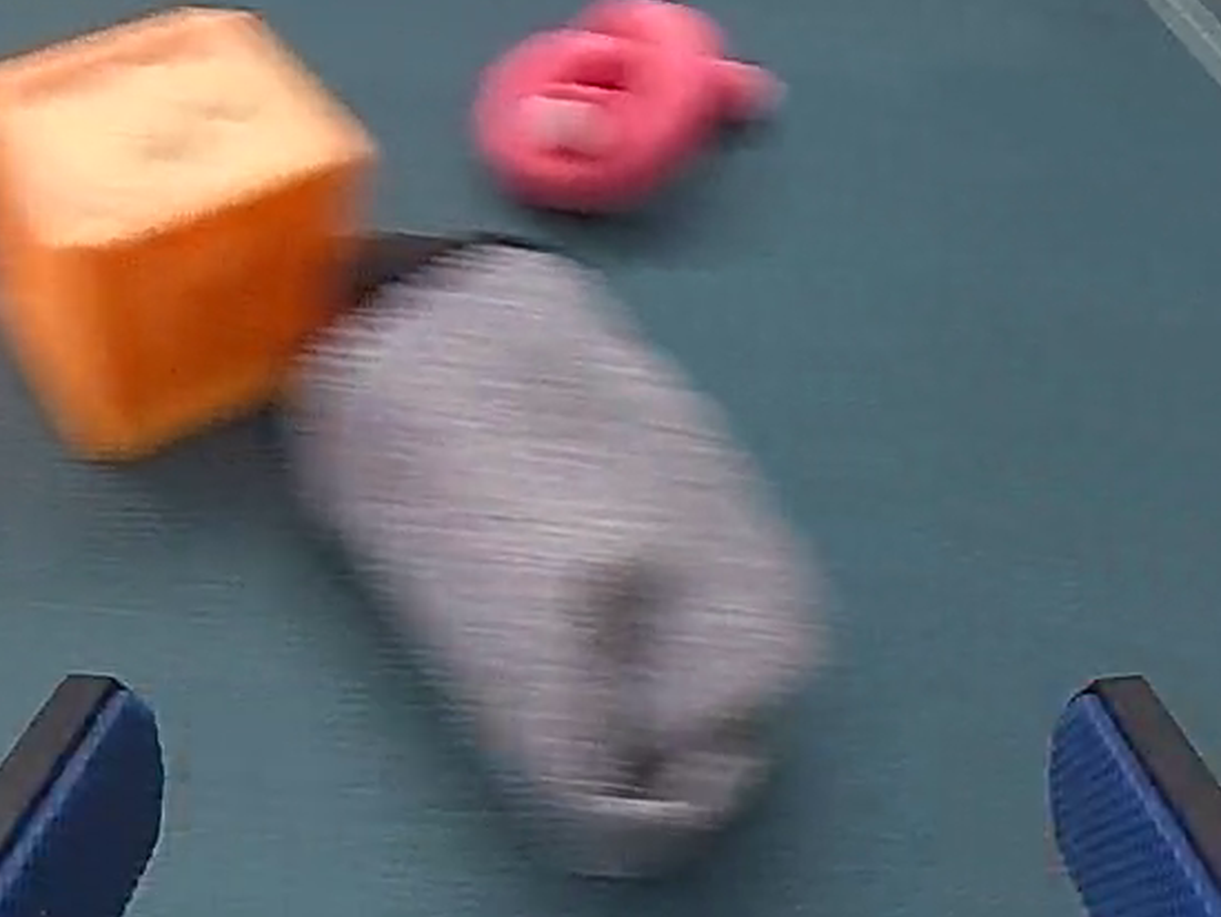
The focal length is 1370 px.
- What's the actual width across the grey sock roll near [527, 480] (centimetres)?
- About 5.9 cm, judging by the image.
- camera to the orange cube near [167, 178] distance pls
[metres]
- 0.225 m from the camera.
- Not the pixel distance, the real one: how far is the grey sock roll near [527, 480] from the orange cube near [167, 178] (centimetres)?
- Around 8.3 cm.
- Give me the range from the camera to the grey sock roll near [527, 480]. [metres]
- It's about 0.199 m away.
